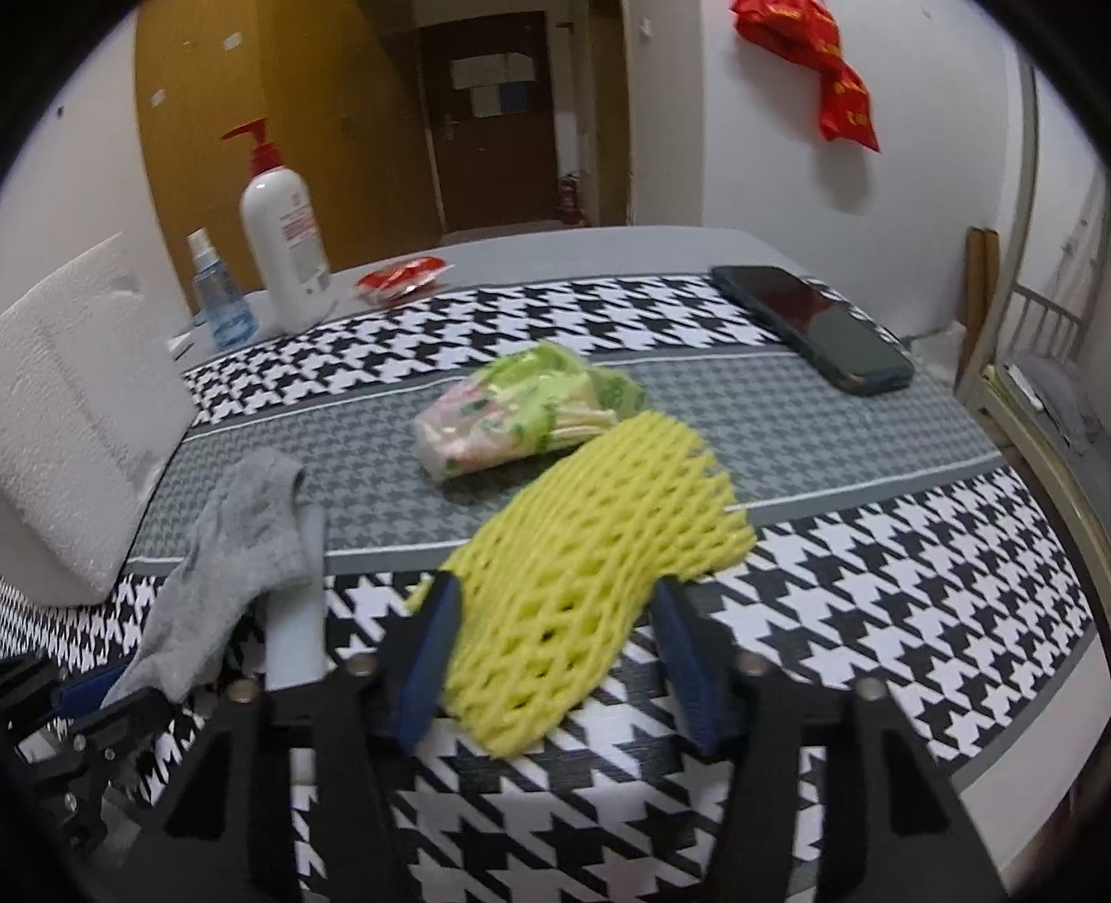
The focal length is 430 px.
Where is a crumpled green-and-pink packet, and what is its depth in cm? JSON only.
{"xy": [514, 410], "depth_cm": 15.2}
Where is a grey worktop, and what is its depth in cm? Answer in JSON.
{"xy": [556, 244], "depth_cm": 38.2}
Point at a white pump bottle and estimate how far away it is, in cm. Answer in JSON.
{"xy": [289, 237], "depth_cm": 24.8}
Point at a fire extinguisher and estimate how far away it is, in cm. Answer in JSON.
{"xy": [570, 199], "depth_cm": 299.9}
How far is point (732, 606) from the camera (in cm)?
12.3
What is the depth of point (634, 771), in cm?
9.2
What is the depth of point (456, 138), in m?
2.65
